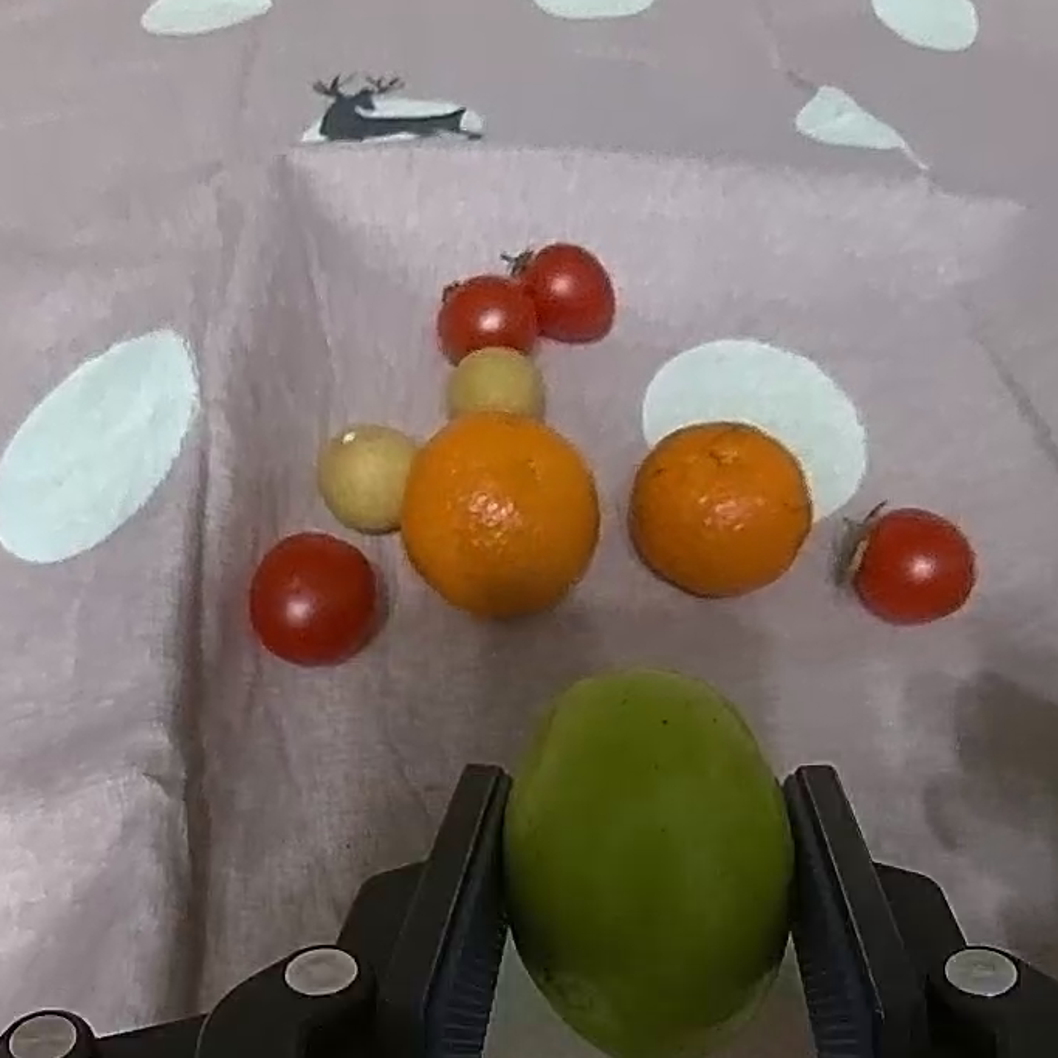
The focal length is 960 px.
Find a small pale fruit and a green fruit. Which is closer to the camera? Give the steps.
Small pale fruit: pixel (499, 378), depth: about 24.3 cm
Green fruit: pixel (645, 818), depth: about 9.4 cm
Compare the depths: 9.4 < 24.3
Answer: green fruit
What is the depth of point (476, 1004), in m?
0.09
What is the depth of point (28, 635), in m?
0.18
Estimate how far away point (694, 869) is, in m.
0.09
